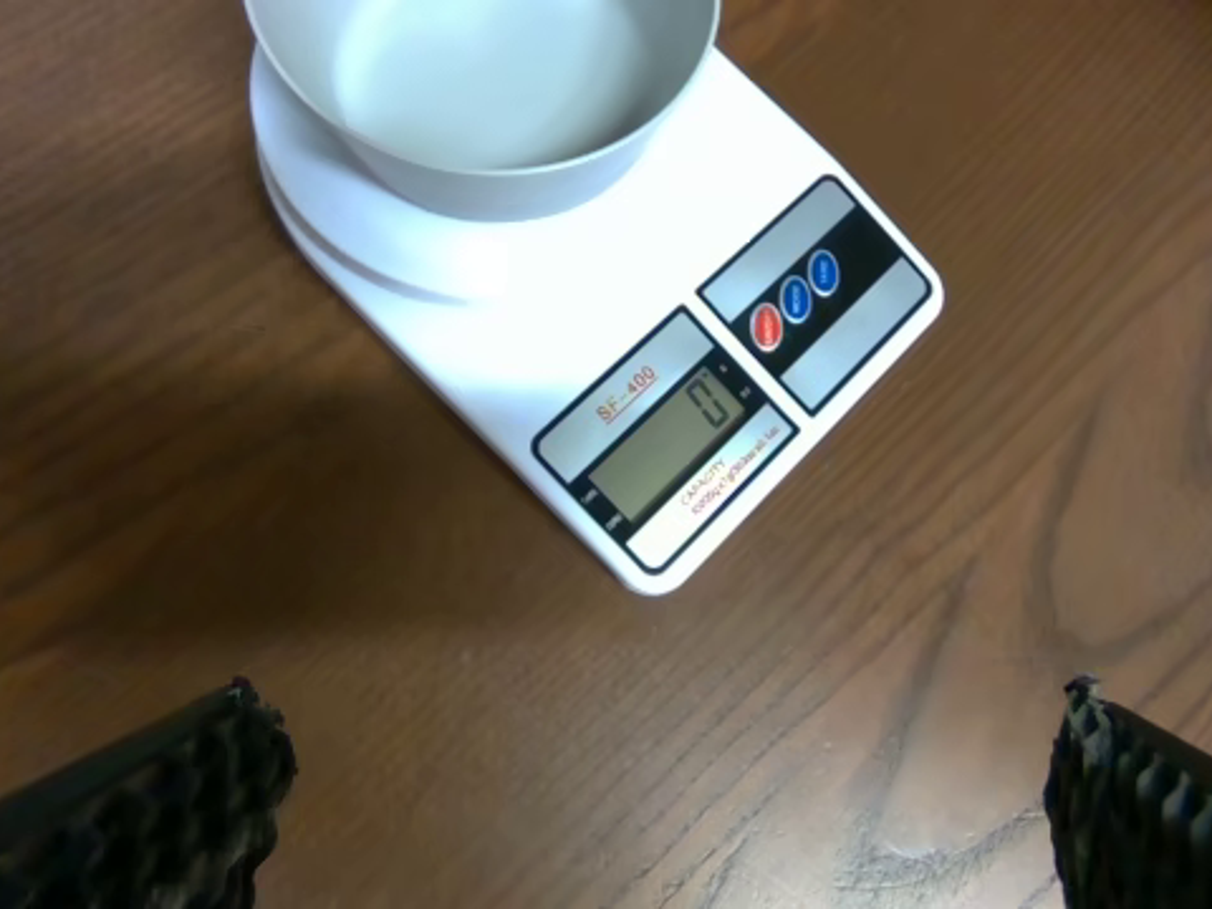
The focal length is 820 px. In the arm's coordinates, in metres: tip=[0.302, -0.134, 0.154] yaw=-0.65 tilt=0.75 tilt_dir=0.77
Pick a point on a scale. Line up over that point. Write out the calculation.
Scale: at (695, 415)
Where the gripper would land: (599, 712)
Error right in the image ≈ 0.026 m
Error up in the image ≈ 0.089 m
Image right, in the arm's axes = (cos(yaw), sin(yaw)) = (cos(-0.65), sin(-0.65)) = (0.796, -0.605)
Image up, in the arm's axes = (-sin(yaw), cos(yaw)) = (0.605, 0.796)
Move = error right × image right + error up × image up = 0.026 × (0.796, -0.605) + 0.089 × (0.605, 0.796) = (0.075, 0.055) m
Target = tip + move = (0.302, -0.134) + (0.075, 0.055) = (0.377, -0.079) m
Length of the move = √(0.075² + 0.055²) = 0.093 m
Lined up to begin with (within 0.02 m)? 0.093 ≥ 0.02, so no
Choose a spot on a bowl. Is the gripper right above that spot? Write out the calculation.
Bowl: at (481, 92)
Where the gripper would land: (599, 712)
Error right in the image ≈ -0.045 m
Error up in the image ≈ 0.181 m
Image right, in the arm's axes = (cos(yaw), sin(yaw)) = (cos(-0.65), sin(-0.65)) = (0.796, -0.605)
Image up, in the arm's axes = (-sin(yaw), cos(yaw)) = (0.605, 0.796)
Move = error right × image right + error up × image up = -0.045 × (0.796, -0.605) + 0.181 × (0.605, 0.796) = (0.074, 0.171) m
Target = tip + move = (0.302, -0.134) + (0.074, 0.171) = (0.376, 0.037) m
Length of the move = √(0.074² + 0.171²) = 0.186 m
Lined up (within 0.02 m)? 0.186 ≥ 0.02, so no
